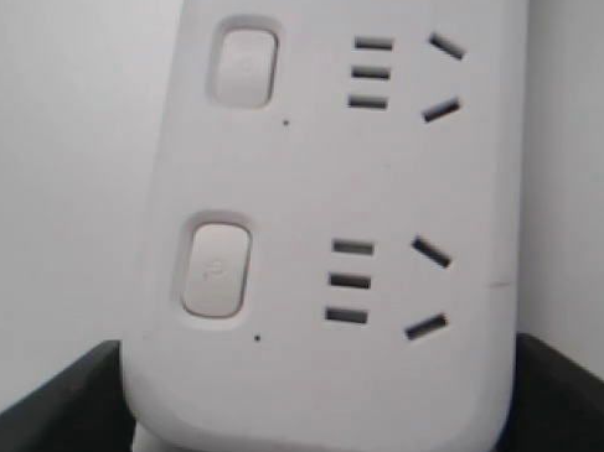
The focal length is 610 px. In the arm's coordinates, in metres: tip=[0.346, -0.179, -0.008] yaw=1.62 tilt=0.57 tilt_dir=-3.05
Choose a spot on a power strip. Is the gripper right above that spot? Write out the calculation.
Power strip: at (324, 221)
Where the gripper would land: (317, 406)
Offset right in the image ≈ 0.001 m
Offset up in the image ≈ 0.033 m
Image right, in the arm's axes = (cos(yaw), sin(yaw)) = (cos(1.62), sin(1.62)) = (-0.049, 0.999)
Image up, in the arm's axes = (-sin(yaw), cos(yaw)) = (-0.999, -0.049)
Move = offset right * image right + offset up * image up = 0.001 * (-0.049, 0.999) + 0.033 * (-0.999, -0.049) = (-0.033, -0.001) m
Goal = tip + move = (0.346, -0.179) + (-0.033, -0.001) = (0.313, -0.180) m
Length of the move = sqrt((-0.033)^2 + (-0.001)^2) = 0.033 m
Lined up (within 0.02 m)? 0.033 >= 0.02, so no
